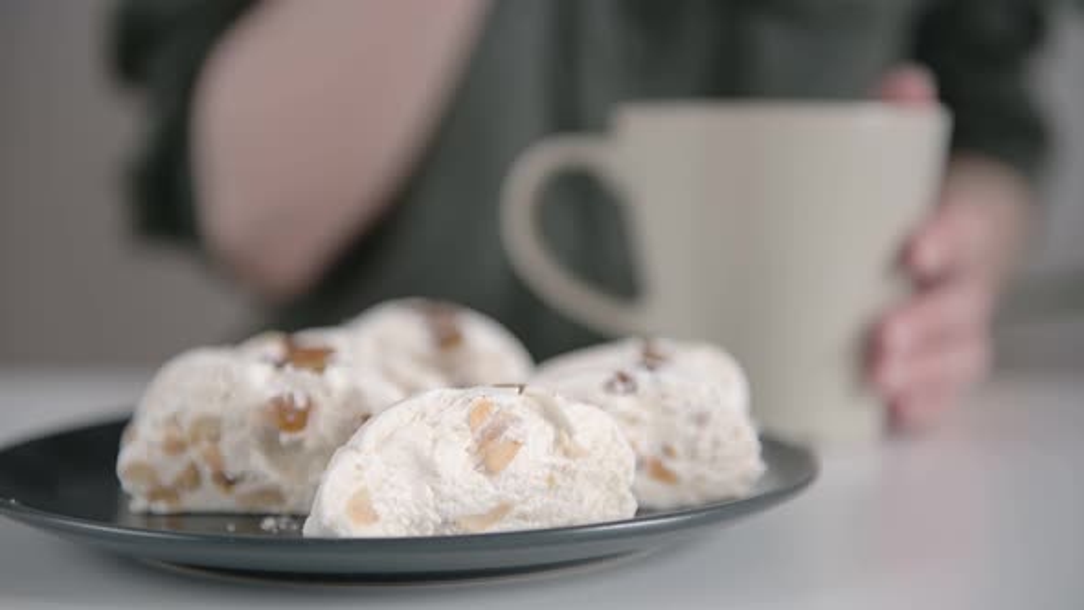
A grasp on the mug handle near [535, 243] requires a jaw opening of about 4 cm.
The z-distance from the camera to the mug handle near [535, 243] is 55 cm.
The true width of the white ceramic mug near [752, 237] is 11 cm.
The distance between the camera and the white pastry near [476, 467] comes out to 36 cm.
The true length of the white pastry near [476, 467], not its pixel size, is 6 cm.
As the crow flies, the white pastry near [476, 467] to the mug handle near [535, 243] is 20 cm.
